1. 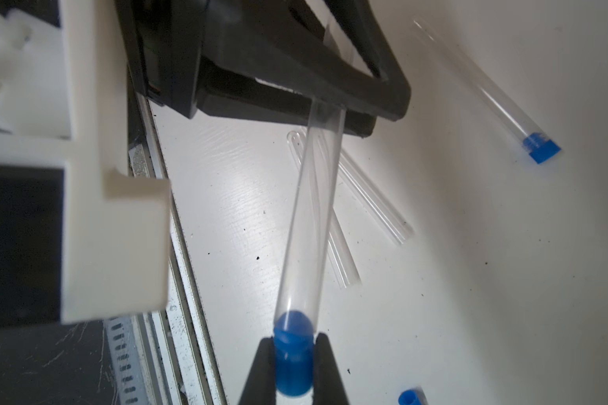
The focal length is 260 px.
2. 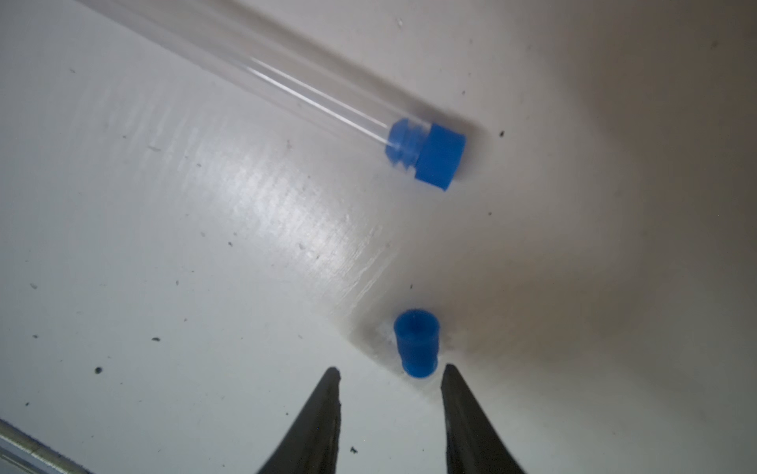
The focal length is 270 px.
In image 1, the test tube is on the right.
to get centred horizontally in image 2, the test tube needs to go right.
